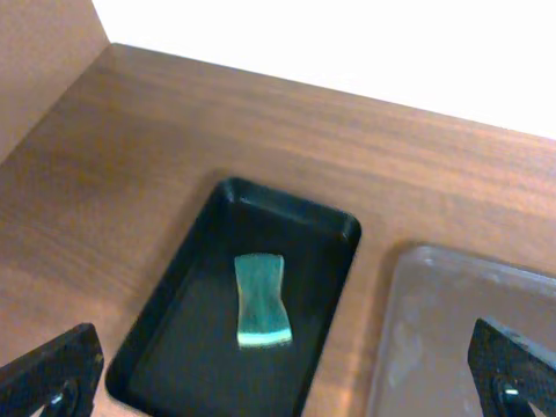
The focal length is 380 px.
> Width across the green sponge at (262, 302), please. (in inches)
1.9 in.
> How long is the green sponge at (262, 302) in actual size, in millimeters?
100 mm.
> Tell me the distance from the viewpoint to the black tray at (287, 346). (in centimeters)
40.4 cm.
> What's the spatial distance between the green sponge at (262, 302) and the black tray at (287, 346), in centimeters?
5.6 cm.
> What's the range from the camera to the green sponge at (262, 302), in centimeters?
40.0 cm.
